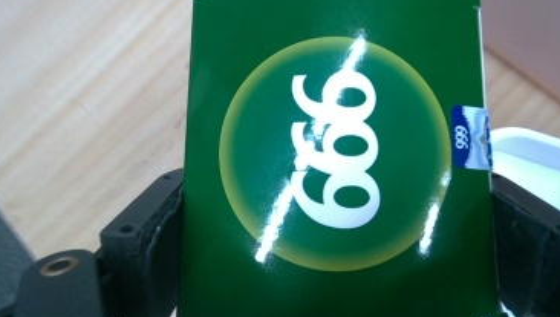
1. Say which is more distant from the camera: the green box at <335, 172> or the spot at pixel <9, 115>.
spot at pixel <9, 115>
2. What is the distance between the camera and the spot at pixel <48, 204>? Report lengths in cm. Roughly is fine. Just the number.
23
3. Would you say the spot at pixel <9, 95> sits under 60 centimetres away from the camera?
yes
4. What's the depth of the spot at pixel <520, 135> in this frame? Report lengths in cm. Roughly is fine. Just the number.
17
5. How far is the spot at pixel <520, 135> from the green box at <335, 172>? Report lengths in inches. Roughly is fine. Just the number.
6
